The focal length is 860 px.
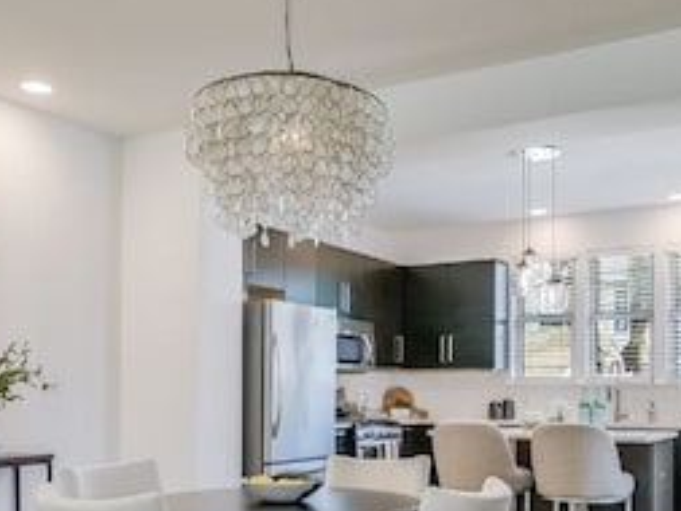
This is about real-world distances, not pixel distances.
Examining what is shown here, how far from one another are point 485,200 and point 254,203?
160 inches

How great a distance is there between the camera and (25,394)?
477cm

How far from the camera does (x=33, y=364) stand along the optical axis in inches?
191

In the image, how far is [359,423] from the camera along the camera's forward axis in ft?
22.5

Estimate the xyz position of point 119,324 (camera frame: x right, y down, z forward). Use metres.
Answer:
(-1.38, 0.45, 5.40)

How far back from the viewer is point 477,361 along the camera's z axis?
25.0 ft

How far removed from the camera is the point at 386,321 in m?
7.85

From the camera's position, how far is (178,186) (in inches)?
211

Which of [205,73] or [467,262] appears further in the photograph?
[467,262]

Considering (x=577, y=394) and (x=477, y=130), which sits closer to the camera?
(x=477, y=130)

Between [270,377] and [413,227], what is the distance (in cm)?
330

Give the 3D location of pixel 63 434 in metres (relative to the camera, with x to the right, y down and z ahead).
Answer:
(-1.62, 1.06, 4.98)

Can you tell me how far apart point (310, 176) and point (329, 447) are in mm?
2957

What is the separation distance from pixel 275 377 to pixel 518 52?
7.85 feet

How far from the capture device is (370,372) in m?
8.13

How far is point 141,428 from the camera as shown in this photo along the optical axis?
5220mm

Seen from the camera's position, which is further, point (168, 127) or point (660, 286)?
point (660, 286)

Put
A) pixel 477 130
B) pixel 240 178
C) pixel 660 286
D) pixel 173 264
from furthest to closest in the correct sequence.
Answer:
pixel 660 286
pixel 173 264
pixel 477 130
pixel 240 178

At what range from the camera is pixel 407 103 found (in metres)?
4.62

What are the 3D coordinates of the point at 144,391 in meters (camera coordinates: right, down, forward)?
(-1.21, 0.85, 5.25)

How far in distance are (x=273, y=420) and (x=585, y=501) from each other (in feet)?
6.30

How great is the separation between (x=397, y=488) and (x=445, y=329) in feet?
14.6

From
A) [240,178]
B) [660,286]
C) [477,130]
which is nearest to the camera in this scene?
[240,178]
